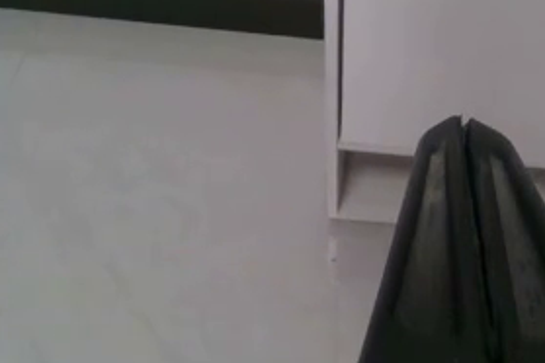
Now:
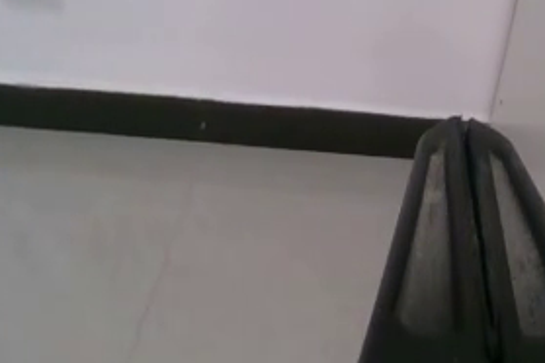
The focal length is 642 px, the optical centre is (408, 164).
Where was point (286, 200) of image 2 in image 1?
[120, 77]
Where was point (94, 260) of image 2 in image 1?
out of view
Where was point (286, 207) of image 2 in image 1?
[119, 86]
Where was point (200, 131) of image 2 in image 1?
out of view
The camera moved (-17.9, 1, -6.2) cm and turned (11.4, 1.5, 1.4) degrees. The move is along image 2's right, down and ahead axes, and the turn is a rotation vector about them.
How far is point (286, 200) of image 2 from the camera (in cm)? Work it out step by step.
In image 1: (120, 77)
Lens distortion: small
Without the rotation = (120, 77) rotated by (-11.4, -1.5, -1.4) degrees = (101, 212)
Shift in x = 101 - 286 = -185 px
Pixels from centre = 101 - 408 = -307 px
Depth = (focal length * move right - pixels from centre * move ahead) / shift = (642 * (-17.9) - (-307) * (-6.2)) / (-185) = (-11491.8 - 1903.4) / (-185) = -13395.2 / (-185) = 72.4 cm
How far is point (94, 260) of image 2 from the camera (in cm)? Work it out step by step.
In image 1: out of view, so can't triangulate
Depth by eye: about 64.5 cm
